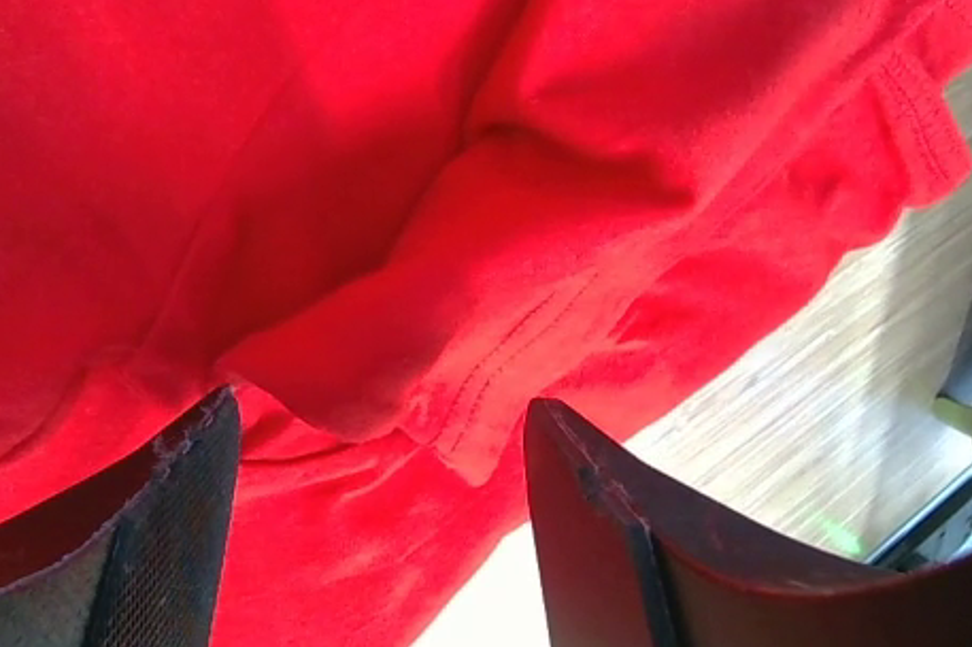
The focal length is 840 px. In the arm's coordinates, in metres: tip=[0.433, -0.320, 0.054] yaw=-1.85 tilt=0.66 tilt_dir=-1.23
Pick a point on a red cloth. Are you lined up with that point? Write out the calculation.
Red cloth: pixel (411, 111)
Spot straight below the gripper: (387, 405)
Gap right in the image ≈ 0.022 m
Gap up in the image ≈ 0.043 m
Image right, in the arm's axes = (cos(yaw), sin(yaw)) = (cos(-1.85), sin(-1.85)) = (-0.276, -0.961)
Image up, in the arm's axes = (-sin(yaw), cos(yaw)) = (0.961, -0.276)
Move = gap right × image right + gap up × image up = 0.022 × (-0.276, -0.961) + 0.043 × (0.961, -0.276) = (0.035, -0.033) m
Target = tip + move = (0.433, -0.320) + (0.035, -0.033) = (0.468, -0.353) m
Distance to move = √(0.035² + (-0.033)²) = 0.048 m
Lined up (within 0.02 m)? 0.048 ≥ 0.02, so no
